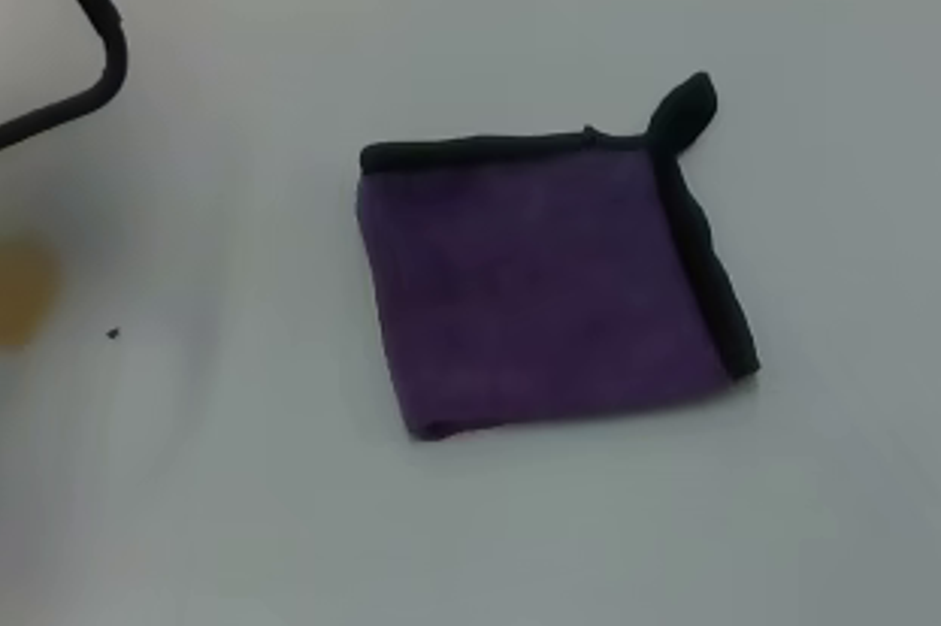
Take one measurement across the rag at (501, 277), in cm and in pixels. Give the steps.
Real size ≈ 11.0 cm
Opposite edges: (377, 303), (709, 236)
Apparent size = √((709 - 377)² + (303 - 236)²) = 339 px
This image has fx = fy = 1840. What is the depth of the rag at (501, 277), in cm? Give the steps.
Depth = focal length × real size / apparent size = 1840 × 11.0 / 339 = 59.7 cm
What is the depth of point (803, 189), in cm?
62.0
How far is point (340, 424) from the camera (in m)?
0.57
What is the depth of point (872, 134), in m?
0.63
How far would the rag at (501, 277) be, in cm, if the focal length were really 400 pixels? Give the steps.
Depth = focal length × real size / apparent size = 400 × 11.0 / 339 = 13.0 cm
